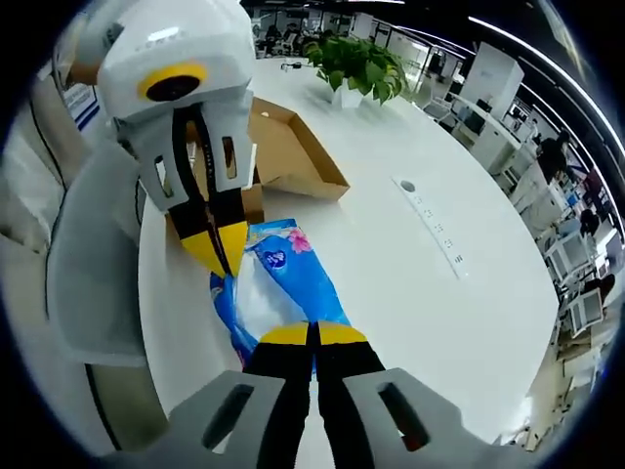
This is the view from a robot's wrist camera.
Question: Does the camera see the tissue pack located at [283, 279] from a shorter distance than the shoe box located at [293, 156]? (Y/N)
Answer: Y

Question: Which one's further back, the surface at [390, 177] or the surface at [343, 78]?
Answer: the surface at [343, 78]

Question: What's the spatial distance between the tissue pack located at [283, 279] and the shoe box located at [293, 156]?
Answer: about 311 mm

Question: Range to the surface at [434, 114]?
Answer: about 2048 mm

